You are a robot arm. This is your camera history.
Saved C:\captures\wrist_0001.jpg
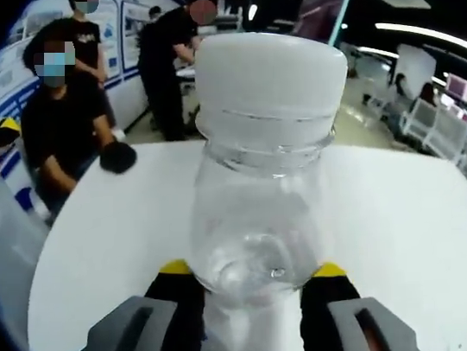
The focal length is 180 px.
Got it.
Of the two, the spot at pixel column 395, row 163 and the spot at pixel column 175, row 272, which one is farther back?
the spot at pixel column 395, row 163
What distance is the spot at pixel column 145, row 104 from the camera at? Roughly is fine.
approx. 2596 mm
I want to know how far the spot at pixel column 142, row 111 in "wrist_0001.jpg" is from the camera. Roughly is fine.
approx. 2544 mm
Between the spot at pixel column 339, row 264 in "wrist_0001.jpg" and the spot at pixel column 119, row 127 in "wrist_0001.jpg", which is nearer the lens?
the spot at pixel column 339, row 264 in "wrist_0001.jpg"
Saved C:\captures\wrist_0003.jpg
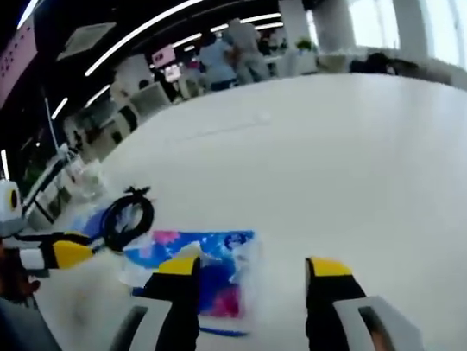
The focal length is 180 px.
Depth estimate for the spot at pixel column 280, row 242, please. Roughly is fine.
approx. 173 mm
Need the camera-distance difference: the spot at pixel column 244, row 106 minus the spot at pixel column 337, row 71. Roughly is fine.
approx. -1773 mm
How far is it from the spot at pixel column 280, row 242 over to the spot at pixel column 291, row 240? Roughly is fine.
approx. 11 mm
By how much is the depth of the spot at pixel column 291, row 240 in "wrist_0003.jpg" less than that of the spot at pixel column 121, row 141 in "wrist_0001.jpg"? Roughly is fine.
644 mm
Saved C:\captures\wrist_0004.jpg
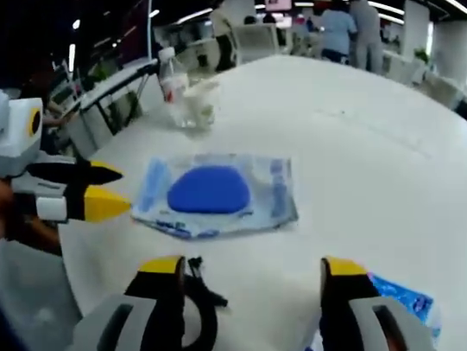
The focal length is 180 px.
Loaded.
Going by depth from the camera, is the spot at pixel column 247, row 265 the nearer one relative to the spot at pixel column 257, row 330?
nope
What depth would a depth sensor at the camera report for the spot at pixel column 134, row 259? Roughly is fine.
approx. 191 mm
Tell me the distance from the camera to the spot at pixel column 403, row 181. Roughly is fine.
approx. 190 mm
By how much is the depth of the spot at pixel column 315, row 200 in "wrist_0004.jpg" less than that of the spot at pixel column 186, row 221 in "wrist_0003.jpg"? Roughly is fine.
31 mm
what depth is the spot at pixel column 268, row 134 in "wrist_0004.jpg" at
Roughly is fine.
approx. 316 mm
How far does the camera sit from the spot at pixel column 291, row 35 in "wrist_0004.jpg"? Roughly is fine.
approx. 2957 mm
